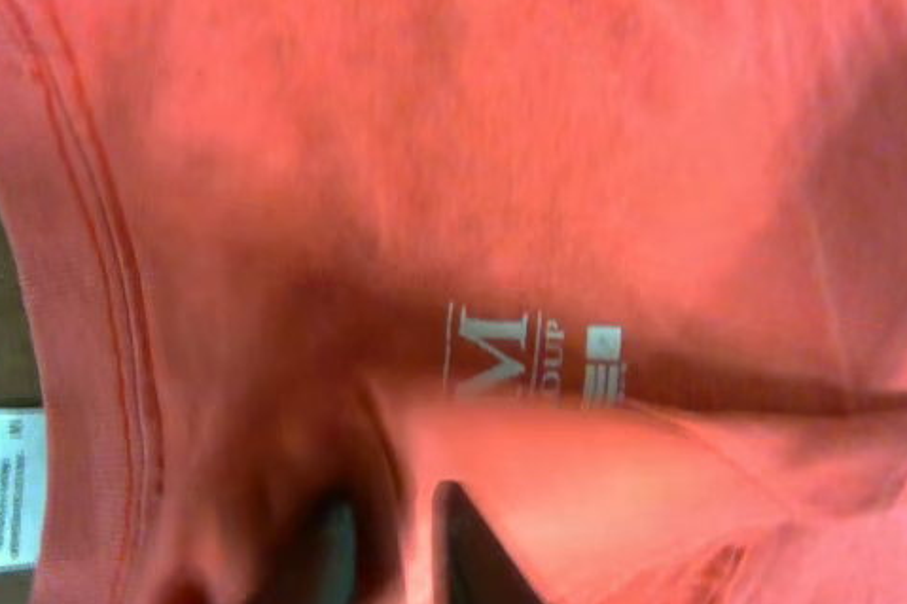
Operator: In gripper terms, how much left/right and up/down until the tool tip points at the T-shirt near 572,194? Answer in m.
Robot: right by 0.048 m, up by 0.023 m
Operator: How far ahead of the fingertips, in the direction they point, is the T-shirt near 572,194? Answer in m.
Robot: 0.094 m
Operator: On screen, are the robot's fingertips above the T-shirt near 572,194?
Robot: no
